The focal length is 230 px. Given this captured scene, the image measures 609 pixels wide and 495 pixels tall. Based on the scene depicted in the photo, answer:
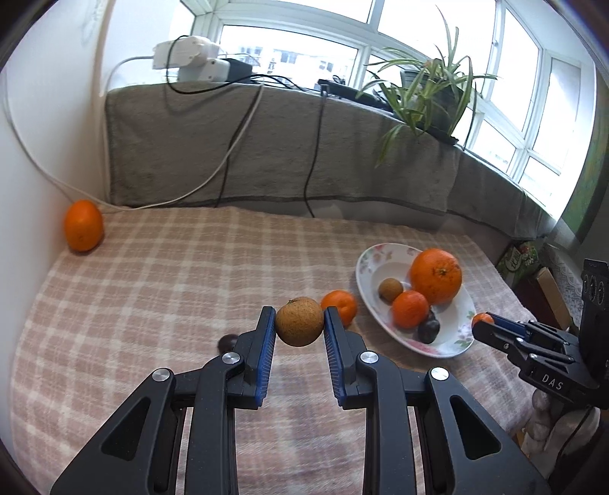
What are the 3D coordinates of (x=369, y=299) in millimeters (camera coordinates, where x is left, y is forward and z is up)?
(-72, 231, -48)

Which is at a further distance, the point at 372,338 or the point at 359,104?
the point at 359,104

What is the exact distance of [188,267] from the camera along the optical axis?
24.6 cm

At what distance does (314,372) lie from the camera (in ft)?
0.609

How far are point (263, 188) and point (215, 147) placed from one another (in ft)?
0.339

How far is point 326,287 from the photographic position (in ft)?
0.889

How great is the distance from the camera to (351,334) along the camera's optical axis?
0.317 feet

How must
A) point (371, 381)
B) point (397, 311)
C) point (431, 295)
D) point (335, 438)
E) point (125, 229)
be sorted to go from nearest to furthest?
point (371, 381) < point (335, 438) < point (397, 311) < point (431, 295) < point (125, 229)

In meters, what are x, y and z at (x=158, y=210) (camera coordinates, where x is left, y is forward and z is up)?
(0.221, 0.313, 0.066)

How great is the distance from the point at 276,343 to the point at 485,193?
585mm

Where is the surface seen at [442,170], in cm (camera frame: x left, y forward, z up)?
(-27.5, 37.0, 16.0)

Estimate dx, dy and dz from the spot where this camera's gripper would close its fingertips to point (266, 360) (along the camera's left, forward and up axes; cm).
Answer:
(1.3, -4.6, -0.7)

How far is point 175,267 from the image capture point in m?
0.243

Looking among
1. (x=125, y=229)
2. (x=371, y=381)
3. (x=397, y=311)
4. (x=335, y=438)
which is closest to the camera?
(x=371, y=381)

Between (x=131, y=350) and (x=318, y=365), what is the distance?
0.556 ft

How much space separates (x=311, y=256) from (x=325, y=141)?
0.178m

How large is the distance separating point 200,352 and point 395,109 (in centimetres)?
34.8

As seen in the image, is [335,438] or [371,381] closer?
[371,381]

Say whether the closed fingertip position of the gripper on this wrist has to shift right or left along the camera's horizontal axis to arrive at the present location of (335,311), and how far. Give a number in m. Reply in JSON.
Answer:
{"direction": "right", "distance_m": 0.018}

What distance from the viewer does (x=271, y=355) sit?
0.097 metres

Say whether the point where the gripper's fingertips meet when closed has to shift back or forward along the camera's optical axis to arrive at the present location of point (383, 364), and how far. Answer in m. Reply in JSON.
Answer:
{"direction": "back", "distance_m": 0.057}

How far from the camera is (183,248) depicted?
0.267 metres

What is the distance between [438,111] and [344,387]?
1.527 feet

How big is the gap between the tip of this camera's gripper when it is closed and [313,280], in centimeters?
14.2

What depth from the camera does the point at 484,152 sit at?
117.8 centimetres

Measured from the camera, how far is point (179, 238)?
27.9 centimetres

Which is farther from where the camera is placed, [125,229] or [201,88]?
[125,229]
